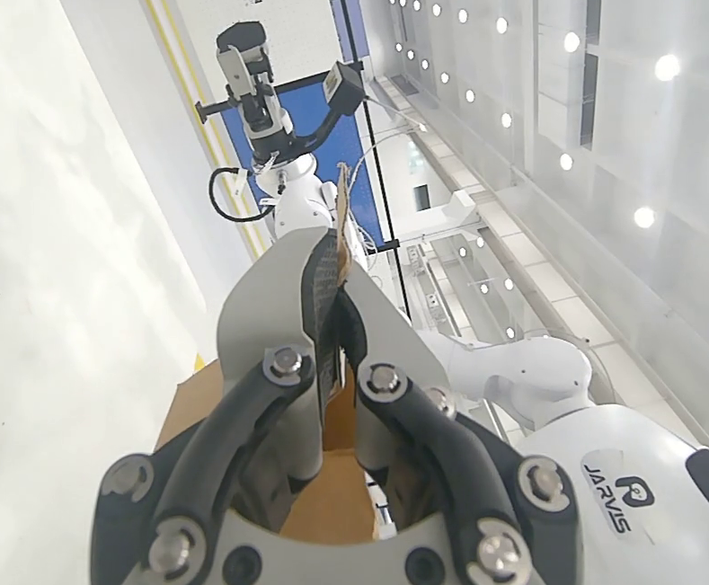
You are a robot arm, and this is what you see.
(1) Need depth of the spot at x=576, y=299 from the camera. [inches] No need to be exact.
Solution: Approx. 223 inches
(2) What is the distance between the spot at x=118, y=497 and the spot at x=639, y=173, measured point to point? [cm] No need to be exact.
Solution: Approx. 539 centimetres
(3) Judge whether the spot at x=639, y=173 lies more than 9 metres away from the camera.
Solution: No
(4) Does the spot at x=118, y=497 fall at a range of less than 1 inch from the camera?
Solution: No
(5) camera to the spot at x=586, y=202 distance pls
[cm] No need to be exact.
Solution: Approx. 522 centimetres
